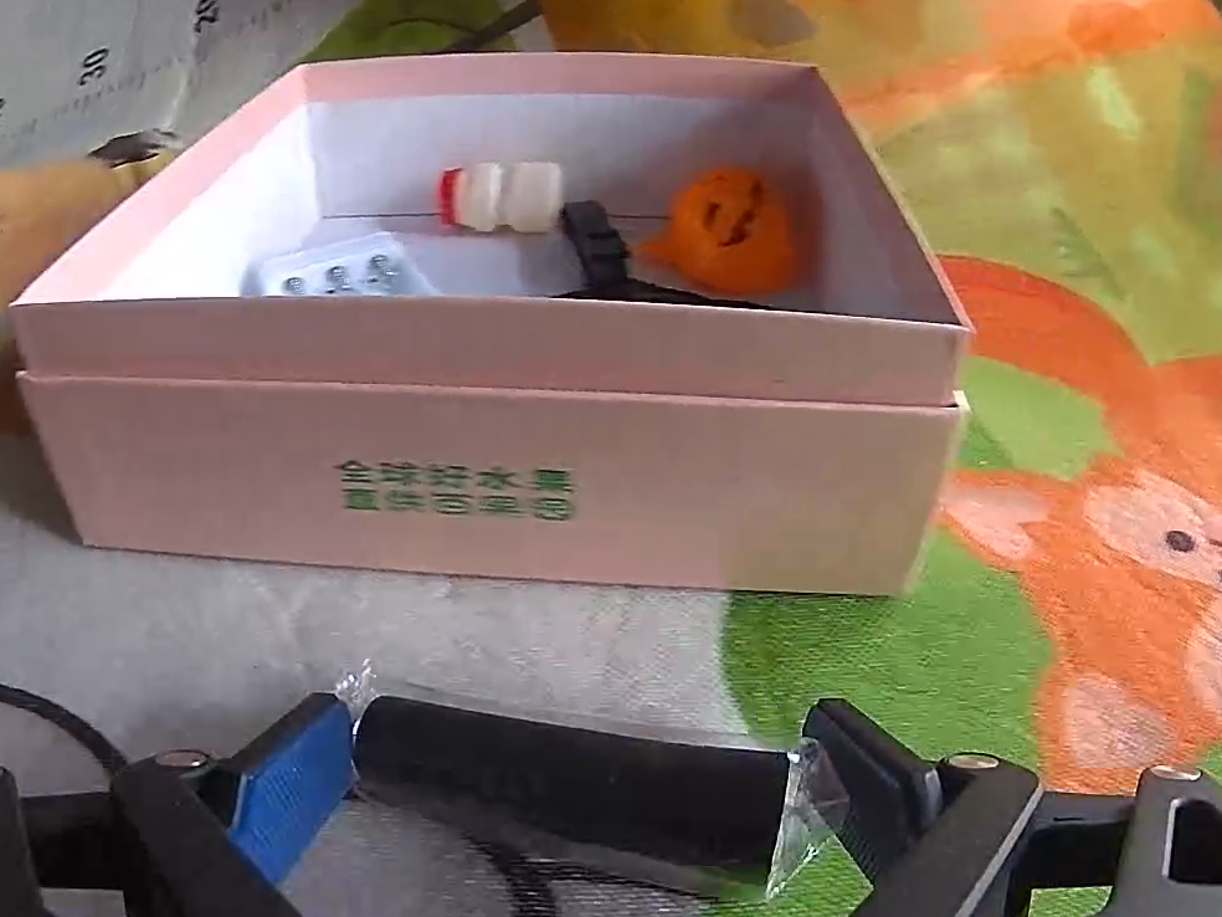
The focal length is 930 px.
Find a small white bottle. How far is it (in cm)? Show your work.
Position in the image: (522, 195)
Edges: (439, 197), (563, 197)
Apparent size = 563 - 439 = 124 px
Real size ≈ 4.6 cm
Distance = focal length · real size / apparent size = 930 · 4.6 / 124 = 34.5 cm
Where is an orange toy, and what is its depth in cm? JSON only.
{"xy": [729, 235], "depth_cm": 29.3}
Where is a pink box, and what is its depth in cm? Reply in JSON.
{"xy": [473, 431], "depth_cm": 17.6}
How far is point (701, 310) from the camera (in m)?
0.158
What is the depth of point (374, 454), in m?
0.182
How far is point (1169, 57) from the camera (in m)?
0.311
